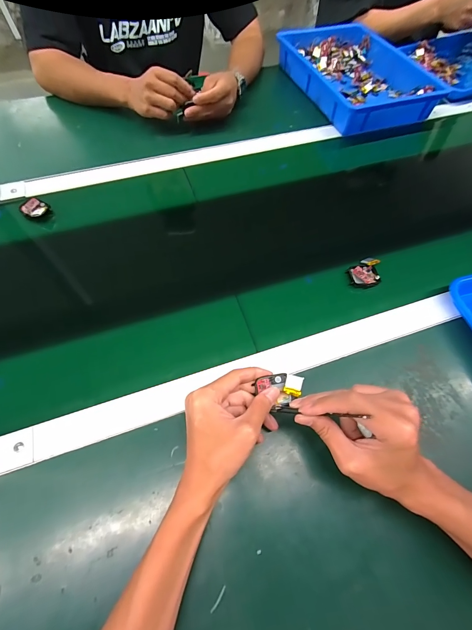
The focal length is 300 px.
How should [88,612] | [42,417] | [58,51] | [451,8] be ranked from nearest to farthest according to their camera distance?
[88,612]
[42,417]
[58,51]
[451,8]

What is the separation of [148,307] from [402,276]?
751 mm

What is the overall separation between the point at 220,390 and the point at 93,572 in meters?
0.210

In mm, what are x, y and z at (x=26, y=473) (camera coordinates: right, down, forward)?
(-227, 171, 321)

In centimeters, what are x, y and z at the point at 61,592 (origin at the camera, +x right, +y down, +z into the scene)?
(-16.5, 26.1, 28.0)

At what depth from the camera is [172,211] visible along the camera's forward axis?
3.195 ft

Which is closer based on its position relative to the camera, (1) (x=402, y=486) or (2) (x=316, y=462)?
(1) (x=402, y=486)

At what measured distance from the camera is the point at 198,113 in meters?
0.590

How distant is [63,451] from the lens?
0.338m

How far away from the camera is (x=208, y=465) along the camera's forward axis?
0.276m

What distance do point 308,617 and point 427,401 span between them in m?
0.264

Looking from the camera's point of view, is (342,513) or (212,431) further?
(342,513)

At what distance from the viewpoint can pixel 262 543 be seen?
30.2cm

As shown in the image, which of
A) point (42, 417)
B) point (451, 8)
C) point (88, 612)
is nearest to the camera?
point (88, 612)

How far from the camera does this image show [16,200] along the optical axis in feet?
1.747

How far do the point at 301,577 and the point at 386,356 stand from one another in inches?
10.27

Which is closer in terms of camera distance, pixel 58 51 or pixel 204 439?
pixel 204 439

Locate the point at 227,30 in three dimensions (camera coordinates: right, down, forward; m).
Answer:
(-0.023, -0.727, 0.760)

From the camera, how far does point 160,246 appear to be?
996 mm

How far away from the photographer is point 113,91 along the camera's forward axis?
60.2 centimetres

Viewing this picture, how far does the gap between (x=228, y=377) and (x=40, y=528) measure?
24.3cm

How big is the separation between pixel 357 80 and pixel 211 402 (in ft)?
2.790

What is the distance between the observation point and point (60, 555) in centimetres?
29.2
